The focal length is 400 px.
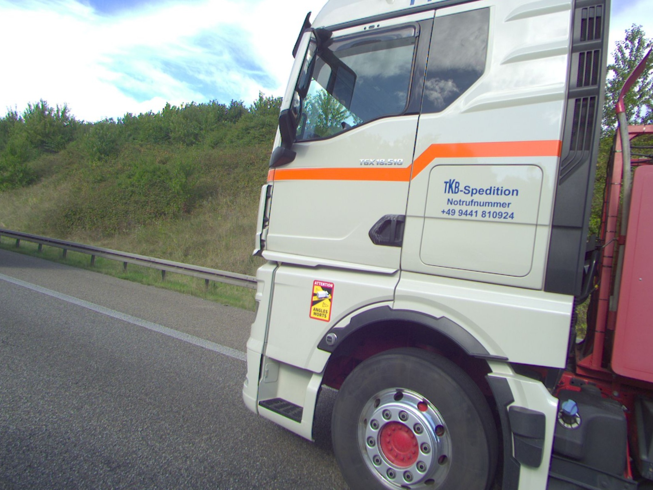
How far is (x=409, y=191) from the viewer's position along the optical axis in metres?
2.42

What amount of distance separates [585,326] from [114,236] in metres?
23.0

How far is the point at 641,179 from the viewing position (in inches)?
86.7

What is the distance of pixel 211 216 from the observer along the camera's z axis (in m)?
21.3

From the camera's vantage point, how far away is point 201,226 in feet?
65.1

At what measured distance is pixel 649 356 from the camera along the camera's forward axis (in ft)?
6.49

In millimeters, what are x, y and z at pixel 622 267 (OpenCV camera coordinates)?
(1816, 132, 2418)

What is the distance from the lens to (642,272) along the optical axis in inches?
79.6

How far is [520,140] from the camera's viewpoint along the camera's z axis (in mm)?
2124

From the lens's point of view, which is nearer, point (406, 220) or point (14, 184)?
point (406, 220)

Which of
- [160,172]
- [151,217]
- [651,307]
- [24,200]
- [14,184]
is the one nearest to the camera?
[651,307]

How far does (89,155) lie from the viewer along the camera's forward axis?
36445 millimetres

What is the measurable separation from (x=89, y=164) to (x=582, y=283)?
40.9 metres

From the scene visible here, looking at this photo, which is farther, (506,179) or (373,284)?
(373,284)

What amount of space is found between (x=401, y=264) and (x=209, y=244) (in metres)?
16.7

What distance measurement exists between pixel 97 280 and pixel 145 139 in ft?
111

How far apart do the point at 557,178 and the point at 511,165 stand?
0.23m

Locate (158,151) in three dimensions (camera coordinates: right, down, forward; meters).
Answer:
(-14.37, -7.66, 35.13)

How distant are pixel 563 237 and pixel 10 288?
9.99 metres

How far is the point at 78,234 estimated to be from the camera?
70.8ft

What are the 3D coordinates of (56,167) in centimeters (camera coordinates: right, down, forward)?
(-2502, -687, 3822)

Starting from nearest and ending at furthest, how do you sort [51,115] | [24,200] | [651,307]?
[651,307], [24,200], [51,115]

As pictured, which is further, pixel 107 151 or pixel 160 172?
pixel 107 151
